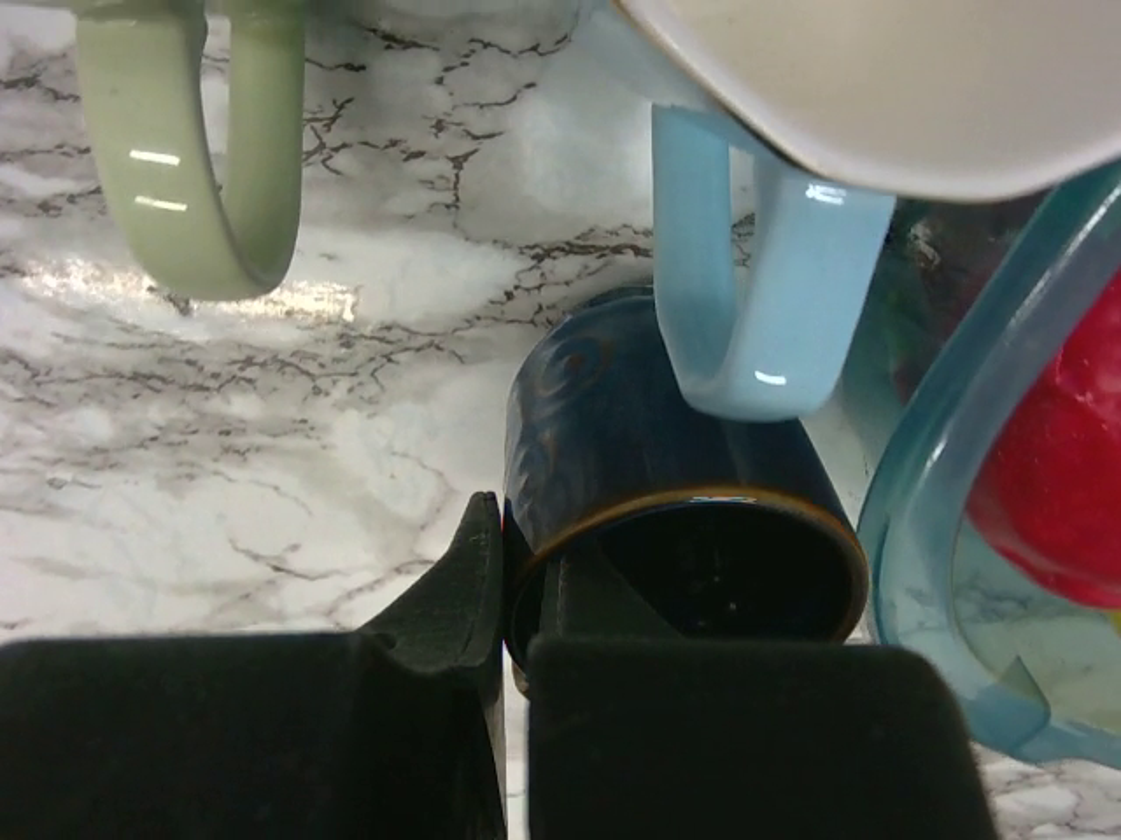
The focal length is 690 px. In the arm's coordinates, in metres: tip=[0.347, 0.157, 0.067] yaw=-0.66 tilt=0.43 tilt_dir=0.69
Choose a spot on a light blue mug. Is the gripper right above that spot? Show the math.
Light blue mug: pixel (757, 349)
Spot straight below the gripper: (525, 411)
Error right in the image ≈ 0.025 m
Error up in the image ≈ 0.055 m
Image right, in the arm's axes = (cos(yaw), sin(yaw)) = (cos(-0.66), sin(-0.66)) = (0.790, -0.613)
Image up, in the arm's axes = (-sin(yaw), cos(yaw)) = (0.613, 0.790)
Move = error right · image right + error up · image up = 0.025 · (0.790, -0.613) + 0.055 · (0.613, 0.790) = (0.053, 0.028) m
New position = tip + move = (0.347, 0.157) + (0.053, 0.028) = (0.400, 0.185) m
Length of the move = √(0.053² + 0.028²) = 0.060 m
Lined up (within 0.02 m)? 0.060 ≥ 0.02, so no
